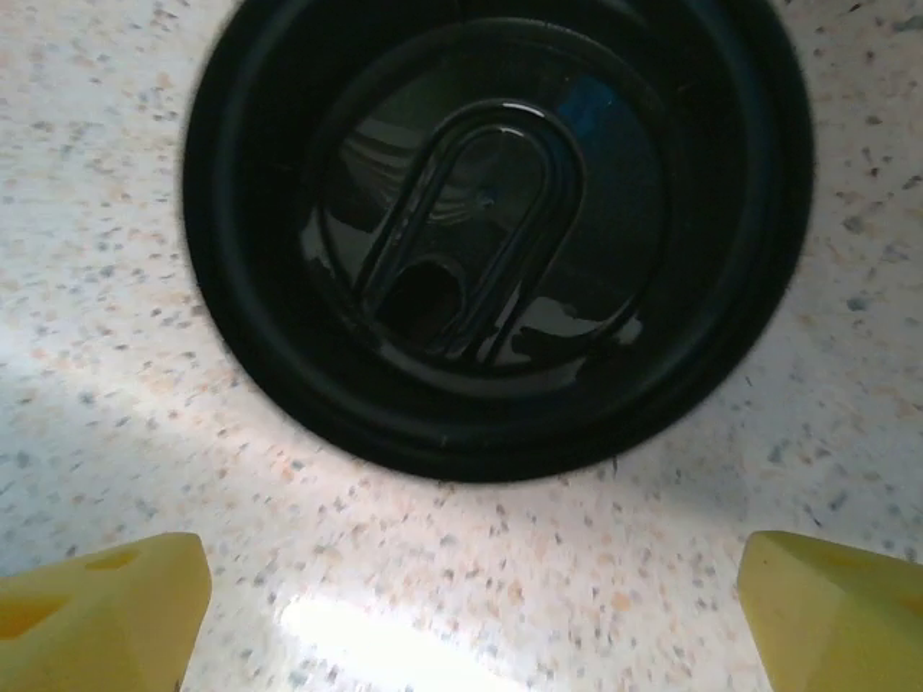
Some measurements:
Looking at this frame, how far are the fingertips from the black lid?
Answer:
Roughly 5.5cm
